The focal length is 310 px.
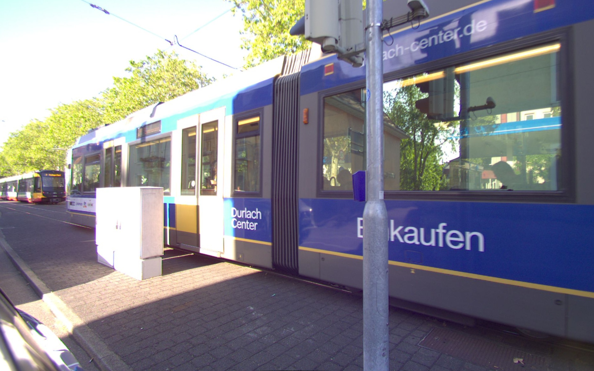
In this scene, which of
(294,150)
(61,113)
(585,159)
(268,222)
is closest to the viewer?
(585,159)

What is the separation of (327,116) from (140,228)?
3986 mm

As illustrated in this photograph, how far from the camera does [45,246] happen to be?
26.0 ft

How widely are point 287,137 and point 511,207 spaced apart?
2547mm

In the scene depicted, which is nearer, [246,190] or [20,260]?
[246,190]

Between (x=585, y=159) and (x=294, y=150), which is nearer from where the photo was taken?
(x=585, y=159)

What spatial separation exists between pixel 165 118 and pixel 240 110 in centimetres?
241

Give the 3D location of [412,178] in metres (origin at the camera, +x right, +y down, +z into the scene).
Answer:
(1.39, -0.06, 3.56)

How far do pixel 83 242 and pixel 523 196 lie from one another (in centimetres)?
961

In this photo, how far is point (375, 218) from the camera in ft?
10.5

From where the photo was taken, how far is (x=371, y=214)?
3.23 m

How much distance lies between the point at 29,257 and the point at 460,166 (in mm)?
8126

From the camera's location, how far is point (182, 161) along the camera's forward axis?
18.9 feet

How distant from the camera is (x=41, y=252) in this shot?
7.14 m

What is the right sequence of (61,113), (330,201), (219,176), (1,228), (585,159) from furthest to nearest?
(61,113) > (1,228) > (219,176) > (330,201) > (585,159)

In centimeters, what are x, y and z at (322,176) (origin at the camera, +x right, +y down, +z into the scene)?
(43, -10, 436)

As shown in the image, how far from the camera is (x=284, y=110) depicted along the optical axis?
413 cm

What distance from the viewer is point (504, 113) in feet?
8.28

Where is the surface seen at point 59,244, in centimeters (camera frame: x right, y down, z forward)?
(-614, 152, 812)

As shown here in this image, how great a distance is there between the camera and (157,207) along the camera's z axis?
15.9ft

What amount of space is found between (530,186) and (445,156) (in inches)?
25.3

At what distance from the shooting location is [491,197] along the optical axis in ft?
8.28

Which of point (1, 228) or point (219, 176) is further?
point (1, 228)
